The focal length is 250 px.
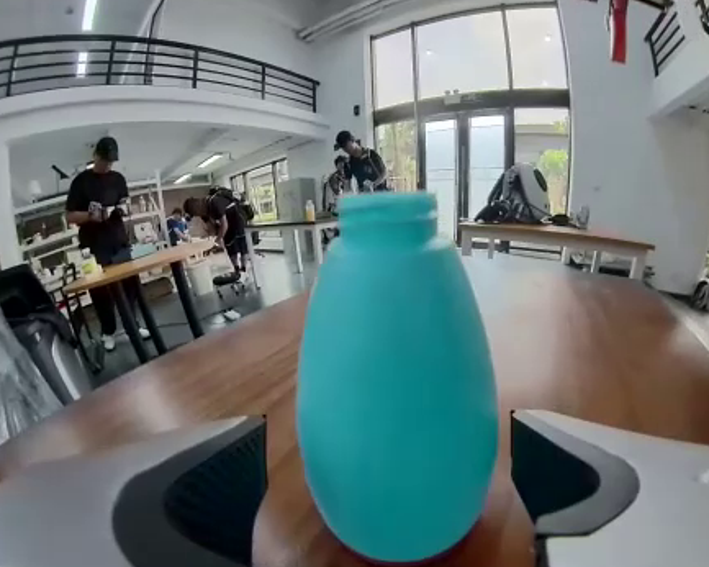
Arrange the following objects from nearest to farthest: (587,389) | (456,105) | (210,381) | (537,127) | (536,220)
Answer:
(587,389) → (210,381) → (536,220) → (537,127) → (456,105)

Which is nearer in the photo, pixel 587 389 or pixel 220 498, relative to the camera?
pixel 220 498

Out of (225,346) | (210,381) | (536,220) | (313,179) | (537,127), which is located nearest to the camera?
(210,381)

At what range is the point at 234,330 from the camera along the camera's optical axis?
0.989ft

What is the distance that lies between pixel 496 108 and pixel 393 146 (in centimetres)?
193.9

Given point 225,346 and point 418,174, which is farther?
point 418,174

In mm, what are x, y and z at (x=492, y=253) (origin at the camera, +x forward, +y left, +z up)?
(1960, -1198, 281)

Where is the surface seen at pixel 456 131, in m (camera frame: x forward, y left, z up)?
(3.630, -1.637, 2.615)

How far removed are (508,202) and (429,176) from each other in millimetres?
3199

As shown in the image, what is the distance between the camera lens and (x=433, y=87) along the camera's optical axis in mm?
3561

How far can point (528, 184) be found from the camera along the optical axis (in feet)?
4.220

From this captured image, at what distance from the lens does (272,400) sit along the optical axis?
18.1 centimetres

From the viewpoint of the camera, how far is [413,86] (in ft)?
12.224

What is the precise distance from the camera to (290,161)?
214.10 inches

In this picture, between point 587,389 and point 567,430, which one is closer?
point 567,430

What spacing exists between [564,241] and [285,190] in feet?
16.982

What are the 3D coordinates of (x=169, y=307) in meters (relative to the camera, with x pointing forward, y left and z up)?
(2.601, 2.152, -0.249)

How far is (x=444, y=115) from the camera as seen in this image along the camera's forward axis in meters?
3.628

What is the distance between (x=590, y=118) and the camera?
217.7 cm

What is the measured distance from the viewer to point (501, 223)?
1237 millimetres

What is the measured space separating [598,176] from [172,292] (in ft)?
20.314

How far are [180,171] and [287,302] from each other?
6.887 meters

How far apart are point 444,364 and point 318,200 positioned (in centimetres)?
551.3
